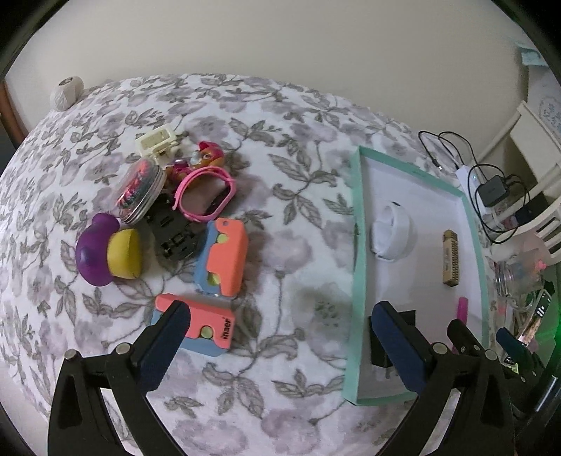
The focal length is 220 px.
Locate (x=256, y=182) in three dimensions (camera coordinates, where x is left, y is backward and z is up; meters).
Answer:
(0.027, -0.239, 0.067)

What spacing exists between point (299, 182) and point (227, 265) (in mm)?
132

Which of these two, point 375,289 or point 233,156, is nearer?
point 375,289

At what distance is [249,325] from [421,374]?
5.82 inches

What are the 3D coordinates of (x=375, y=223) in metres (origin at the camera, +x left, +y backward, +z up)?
(-0.109, -0.227, 0.020)

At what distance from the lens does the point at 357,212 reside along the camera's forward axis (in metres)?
0.226

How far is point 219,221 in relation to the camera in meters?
0.192

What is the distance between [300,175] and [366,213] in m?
0.091

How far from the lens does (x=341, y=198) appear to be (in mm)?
249

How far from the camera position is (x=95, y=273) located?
0.430 feet

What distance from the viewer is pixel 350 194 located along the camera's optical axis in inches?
9.97

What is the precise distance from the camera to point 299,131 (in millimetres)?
288

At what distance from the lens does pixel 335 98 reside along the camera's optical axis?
356 mm

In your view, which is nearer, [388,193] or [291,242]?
[291,242]

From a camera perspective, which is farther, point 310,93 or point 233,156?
point 310,93

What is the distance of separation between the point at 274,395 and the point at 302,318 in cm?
7.7

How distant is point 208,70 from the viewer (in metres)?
0.352

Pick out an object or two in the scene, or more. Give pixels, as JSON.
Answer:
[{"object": "coral-and-blue block", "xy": [195, 328]}]
